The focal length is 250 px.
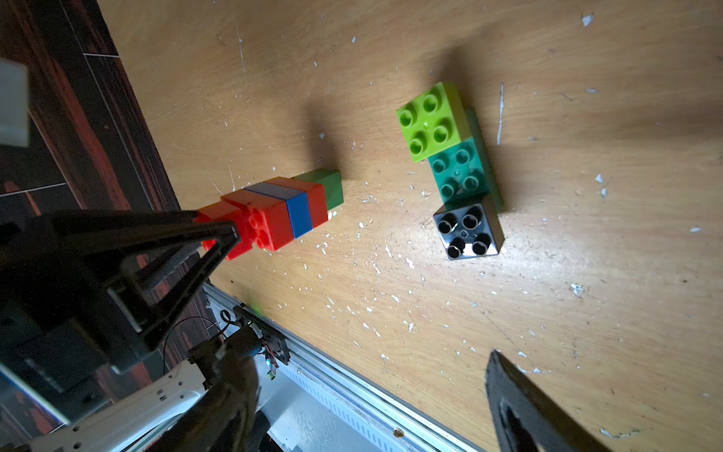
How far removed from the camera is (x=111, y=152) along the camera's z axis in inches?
24.13

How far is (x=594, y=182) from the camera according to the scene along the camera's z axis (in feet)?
0.449

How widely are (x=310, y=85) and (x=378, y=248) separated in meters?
0.158

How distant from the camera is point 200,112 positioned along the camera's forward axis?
38.6 cm

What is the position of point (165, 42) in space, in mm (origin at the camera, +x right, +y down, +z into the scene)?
(-303, -255, 380)

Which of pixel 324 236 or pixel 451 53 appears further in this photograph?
pixel 324 236

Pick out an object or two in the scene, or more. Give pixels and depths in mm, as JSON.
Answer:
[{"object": "lime brick", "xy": [429, 121], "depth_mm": 141}, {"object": "teal bar", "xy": [460, 173], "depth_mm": 159}, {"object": "black brick", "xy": [468, 230], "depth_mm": 150}]

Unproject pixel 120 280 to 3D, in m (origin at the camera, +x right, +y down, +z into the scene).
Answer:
(-0.123, 0.026, 0.126)

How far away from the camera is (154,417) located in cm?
37.0

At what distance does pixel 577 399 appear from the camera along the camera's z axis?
0.602 feet

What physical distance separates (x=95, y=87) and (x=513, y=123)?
856mm

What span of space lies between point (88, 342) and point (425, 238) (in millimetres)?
210

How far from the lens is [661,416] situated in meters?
0.155

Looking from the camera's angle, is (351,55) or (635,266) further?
(351,55)

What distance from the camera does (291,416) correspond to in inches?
25.52

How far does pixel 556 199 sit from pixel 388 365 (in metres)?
0.257

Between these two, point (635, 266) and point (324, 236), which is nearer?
point (635, 266)

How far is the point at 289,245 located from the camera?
362 mm
